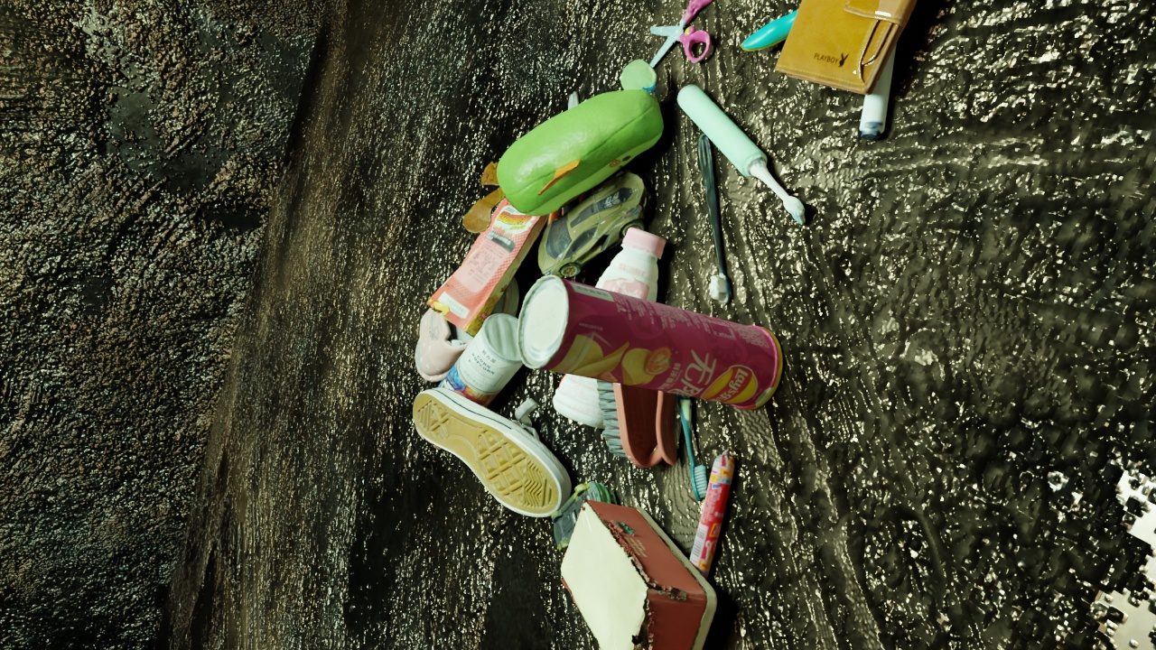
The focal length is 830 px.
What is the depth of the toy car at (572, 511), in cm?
83.4
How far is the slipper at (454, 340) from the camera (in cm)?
116.0
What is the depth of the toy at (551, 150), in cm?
89.1
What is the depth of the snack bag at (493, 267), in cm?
105.8
